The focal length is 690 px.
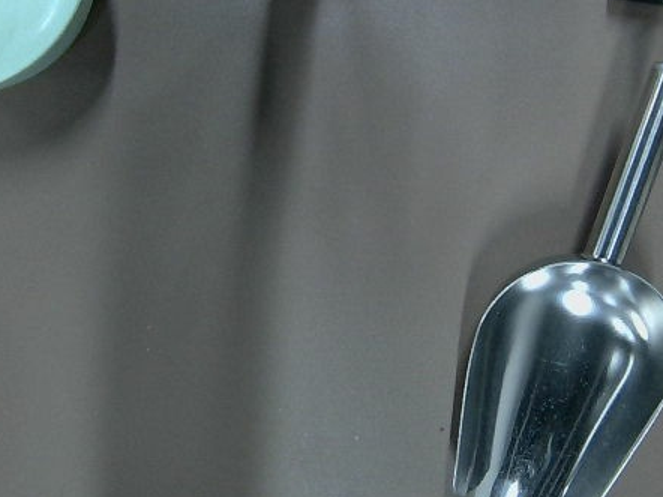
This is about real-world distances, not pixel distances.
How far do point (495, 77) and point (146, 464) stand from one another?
280 mm

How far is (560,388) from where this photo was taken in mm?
350

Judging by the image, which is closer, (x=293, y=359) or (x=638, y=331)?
(x=638, y=331)

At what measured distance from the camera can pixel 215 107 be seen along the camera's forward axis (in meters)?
0.369

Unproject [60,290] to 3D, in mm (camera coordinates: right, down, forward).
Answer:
(-145, 23, 375)

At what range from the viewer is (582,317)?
34.3 centimetres

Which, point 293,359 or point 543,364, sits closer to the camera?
point 543,364

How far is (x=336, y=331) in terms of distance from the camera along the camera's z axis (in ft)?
1.223

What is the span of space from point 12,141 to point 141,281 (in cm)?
10.1

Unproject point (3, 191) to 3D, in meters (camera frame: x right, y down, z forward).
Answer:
(-0.175, -0.031, 0.373)

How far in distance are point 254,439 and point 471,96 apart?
217 millimetres

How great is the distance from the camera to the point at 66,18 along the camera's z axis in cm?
31.7

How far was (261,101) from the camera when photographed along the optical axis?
368mm

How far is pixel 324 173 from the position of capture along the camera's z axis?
0.369 m

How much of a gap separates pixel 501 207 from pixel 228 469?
0.203 m

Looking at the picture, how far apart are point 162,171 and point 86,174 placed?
4.1 centimetres

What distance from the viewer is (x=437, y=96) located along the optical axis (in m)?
0.366

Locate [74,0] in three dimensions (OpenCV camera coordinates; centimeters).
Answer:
(-11.7, -11.3, 31.6)

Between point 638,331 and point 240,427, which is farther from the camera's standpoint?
point 240,427

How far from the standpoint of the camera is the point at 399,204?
369 millimetres

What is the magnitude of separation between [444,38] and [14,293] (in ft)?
0.877
